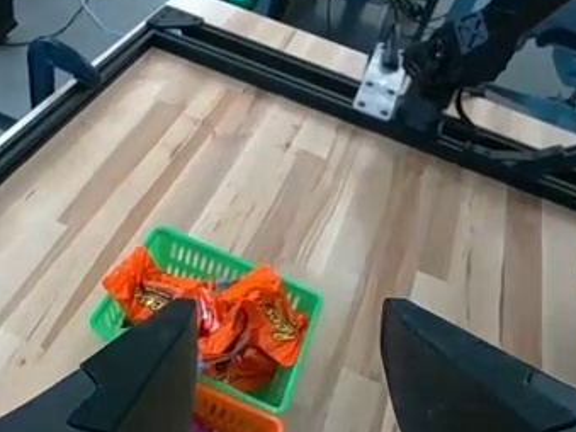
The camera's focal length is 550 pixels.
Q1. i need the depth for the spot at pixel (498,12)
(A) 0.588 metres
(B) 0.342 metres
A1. (A)

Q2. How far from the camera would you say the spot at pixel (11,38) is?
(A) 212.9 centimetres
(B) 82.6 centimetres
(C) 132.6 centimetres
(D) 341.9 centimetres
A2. (A)

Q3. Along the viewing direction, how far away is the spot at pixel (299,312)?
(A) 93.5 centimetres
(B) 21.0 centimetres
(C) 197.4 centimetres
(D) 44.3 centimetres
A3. (D)

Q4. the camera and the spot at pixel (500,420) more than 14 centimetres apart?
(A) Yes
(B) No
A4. (B)

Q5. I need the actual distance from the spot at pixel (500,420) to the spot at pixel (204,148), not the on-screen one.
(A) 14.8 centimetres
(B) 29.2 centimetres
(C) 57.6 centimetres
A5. (C)

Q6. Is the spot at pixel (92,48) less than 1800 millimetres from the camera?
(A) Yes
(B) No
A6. (B)

